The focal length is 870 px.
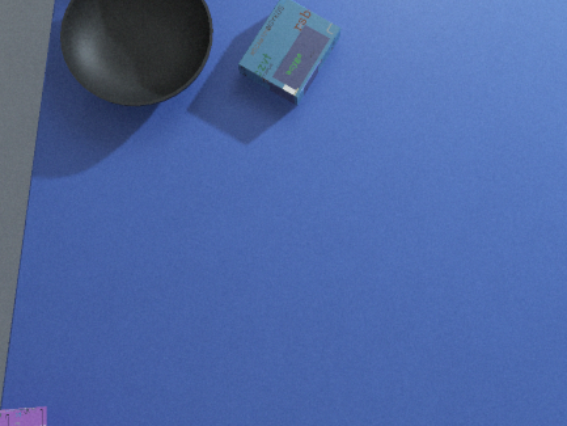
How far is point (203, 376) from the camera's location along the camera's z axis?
831 mm

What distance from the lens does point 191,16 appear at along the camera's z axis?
87.8 centimetres

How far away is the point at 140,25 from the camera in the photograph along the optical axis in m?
0.89

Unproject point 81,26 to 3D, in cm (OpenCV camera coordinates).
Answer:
(-20.0, -18.5, 87.4)

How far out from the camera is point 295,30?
860mm

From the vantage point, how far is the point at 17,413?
746 mm

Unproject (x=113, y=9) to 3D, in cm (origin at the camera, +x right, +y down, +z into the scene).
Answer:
(-17.2, -20.6, 88.7)

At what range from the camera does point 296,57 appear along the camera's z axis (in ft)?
2.81

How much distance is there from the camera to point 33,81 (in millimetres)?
1752

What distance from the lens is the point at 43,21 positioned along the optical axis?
69.83 inches

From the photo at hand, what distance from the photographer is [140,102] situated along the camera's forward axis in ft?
2.75
